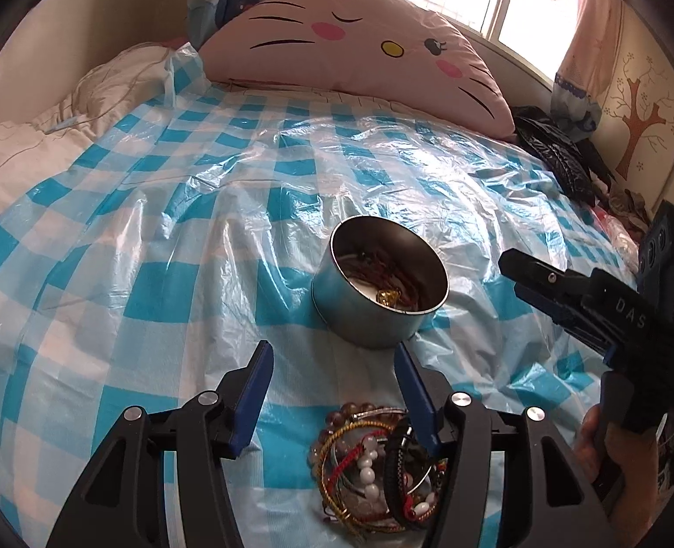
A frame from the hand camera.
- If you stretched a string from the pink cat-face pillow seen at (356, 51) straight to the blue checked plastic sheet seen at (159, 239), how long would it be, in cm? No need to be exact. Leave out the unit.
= 76
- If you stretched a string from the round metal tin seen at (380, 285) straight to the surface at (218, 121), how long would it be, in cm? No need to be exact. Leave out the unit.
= 47
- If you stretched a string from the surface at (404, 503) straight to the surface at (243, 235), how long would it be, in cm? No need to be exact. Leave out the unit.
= 23
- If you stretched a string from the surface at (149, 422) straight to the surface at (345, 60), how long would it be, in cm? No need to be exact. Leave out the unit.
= 87
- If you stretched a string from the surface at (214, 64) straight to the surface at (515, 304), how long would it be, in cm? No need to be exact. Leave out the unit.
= 87
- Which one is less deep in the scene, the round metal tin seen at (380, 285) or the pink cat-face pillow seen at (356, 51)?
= round metal tin
